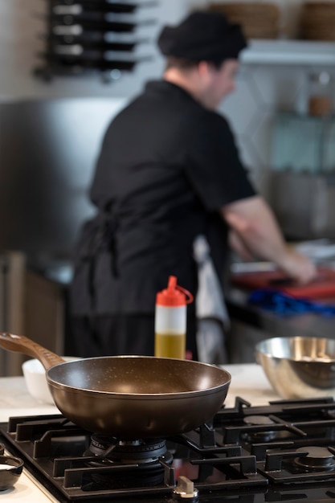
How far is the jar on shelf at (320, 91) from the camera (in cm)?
531.2
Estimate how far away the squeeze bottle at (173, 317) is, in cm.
211.6
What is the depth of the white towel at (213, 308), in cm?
384.2
